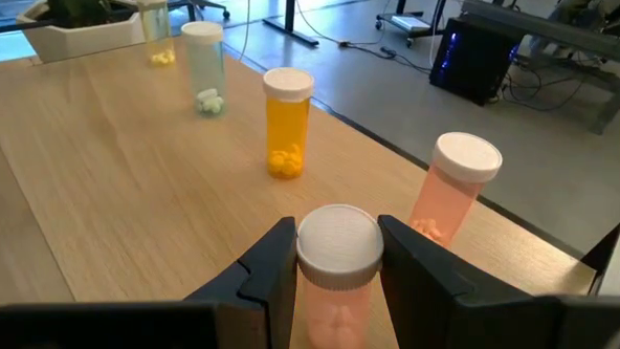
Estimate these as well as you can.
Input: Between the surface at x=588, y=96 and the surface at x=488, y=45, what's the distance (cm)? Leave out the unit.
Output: 120.7
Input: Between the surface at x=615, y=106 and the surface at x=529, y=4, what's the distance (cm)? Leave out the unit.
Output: 99.6
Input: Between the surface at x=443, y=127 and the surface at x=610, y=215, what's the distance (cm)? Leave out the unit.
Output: 95.9
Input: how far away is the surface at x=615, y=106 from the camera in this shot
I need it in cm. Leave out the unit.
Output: 229.4
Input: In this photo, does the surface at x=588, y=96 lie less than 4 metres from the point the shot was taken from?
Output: Yep.
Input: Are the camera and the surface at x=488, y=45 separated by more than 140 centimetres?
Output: Yep.
